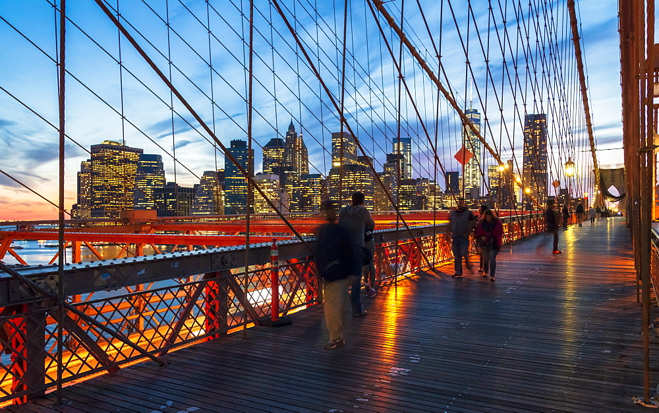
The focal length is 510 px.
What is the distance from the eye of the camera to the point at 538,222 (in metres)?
26.2

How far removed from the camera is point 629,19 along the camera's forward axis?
1168 cm

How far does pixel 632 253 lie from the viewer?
44.9ft

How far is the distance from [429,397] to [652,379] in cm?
177

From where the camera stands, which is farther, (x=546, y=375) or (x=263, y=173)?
(x=263, y=173)

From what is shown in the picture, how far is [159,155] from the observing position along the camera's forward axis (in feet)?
68.5

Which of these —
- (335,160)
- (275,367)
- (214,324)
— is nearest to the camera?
(275,367)

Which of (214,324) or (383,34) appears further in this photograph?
(383,34)

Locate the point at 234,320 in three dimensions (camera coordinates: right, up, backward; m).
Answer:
(-1.07, -1.29, -5.77)

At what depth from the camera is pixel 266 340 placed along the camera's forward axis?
208 inches

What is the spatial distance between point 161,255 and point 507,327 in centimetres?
377

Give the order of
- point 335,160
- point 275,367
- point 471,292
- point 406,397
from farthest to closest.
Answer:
point 335,160 → point 471,292 → point 275,367 → point 406,397

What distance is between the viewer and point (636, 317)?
5.98m

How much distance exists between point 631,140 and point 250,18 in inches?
303

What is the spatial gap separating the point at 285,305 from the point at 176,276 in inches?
78.1

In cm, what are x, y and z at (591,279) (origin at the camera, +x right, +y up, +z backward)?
(472, -131, -918)

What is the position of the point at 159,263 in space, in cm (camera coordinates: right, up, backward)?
(-159, -53, -478)

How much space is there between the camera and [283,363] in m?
4.50

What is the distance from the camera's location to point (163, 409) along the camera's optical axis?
3.50 m

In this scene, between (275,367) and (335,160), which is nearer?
(275,367)

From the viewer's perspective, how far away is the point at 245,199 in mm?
22594

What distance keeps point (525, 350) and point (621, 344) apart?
99 cm

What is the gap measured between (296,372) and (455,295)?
13.6ft
